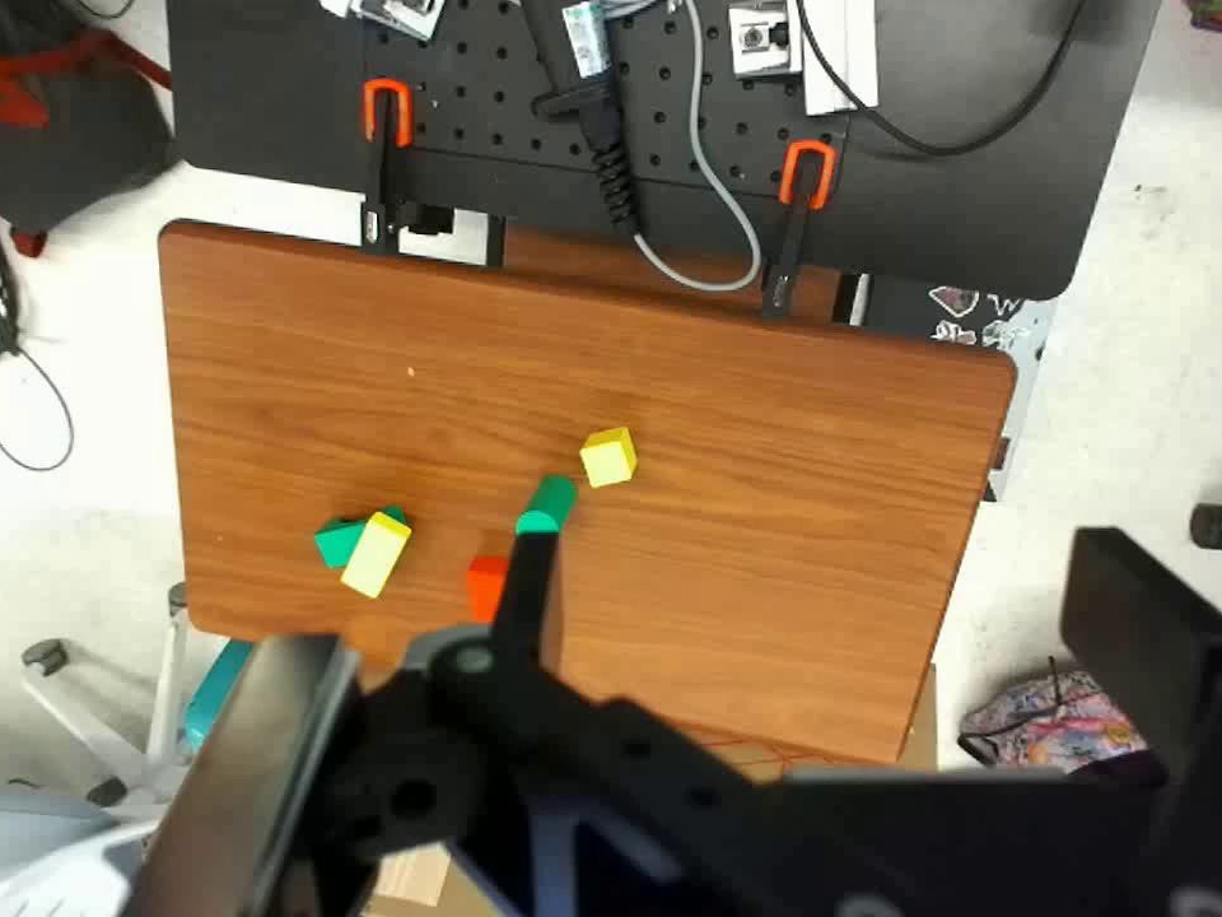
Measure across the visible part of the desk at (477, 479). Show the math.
True span: about 59.2 cm
Edge pixels: (176, 428), (957, 561)
Span in pixels = sqrt((957 - 176)^2 + (561 - 428)^2) = 792 px
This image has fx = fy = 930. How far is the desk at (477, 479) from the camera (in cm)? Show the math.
Depth = focal length * true span / span in pixels = 930 * 59.2 / 792 = 69.5 cm
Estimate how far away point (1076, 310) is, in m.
1.32
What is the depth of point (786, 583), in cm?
68.8
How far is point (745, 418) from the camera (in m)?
0.64
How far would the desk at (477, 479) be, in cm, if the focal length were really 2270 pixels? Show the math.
Depth = focal length * true span / span in pixels = 2270 * 59.2 / 792 = 169.7 cm
